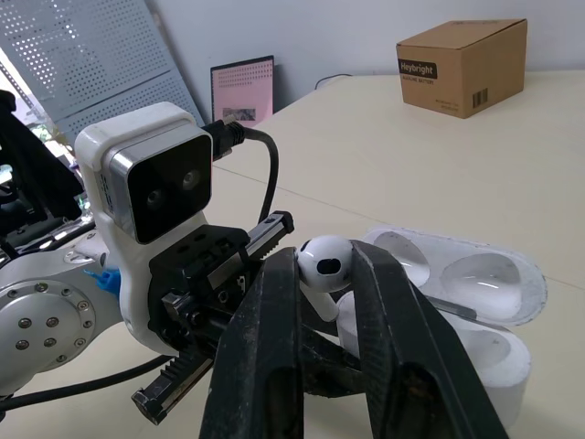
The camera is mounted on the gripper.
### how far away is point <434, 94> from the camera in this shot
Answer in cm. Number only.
51.4

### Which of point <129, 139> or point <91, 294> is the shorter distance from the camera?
point <129, 139>

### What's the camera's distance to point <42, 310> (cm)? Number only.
19.2

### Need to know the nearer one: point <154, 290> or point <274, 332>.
point <274, 332>

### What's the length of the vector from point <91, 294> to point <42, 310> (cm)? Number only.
2.5

